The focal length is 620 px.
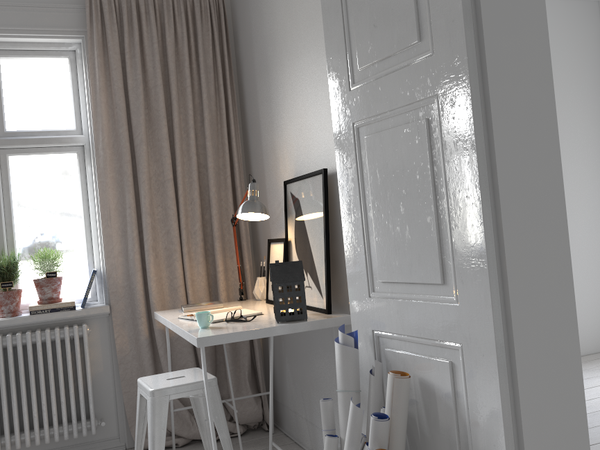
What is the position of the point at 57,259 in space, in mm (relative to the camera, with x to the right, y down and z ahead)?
(-1367, 195, 3421)

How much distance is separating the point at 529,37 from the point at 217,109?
2.24 meters

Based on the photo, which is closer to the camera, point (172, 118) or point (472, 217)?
point (472, 217)

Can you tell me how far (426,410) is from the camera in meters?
1.92

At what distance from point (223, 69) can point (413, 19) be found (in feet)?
6.76

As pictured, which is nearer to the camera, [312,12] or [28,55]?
[312,12]

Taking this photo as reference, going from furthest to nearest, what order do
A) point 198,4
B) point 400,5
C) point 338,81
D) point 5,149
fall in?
1. point 198,4
2. point 5,149
3. point 338,81
4. point 400,5

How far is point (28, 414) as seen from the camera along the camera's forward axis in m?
3.21

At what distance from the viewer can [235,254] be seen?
3603 mm

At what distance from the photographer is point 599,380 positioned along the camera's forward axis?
4026 millimetres

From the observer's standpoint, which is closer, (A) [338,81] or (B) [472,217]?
(B) [472,217]

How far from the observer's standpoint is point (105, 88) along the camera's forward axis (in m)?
3.42

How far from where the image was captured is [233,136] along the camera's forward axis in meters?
3.64

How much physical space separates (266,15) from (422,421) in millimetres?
2228

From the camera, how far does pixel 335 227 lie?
2.67 m

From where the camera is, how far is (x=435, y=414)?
6.19 ft

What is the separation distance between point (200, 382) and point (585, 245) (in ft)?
11.2

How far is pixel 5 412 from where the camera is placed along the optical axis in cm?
313

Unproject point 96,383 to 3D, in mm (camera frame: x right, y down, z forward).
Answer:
(-1144, 891, 3429)

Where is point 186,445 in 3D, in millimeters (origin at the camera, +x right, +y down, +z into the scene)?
(-637, 1235, 3428)

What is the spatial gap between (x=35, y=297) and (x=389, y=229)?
7.63 feet

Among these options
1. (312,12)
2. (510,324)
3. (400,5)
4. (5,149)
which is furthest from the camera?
(5,149)

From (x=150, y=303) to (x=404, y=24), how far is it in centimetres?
216
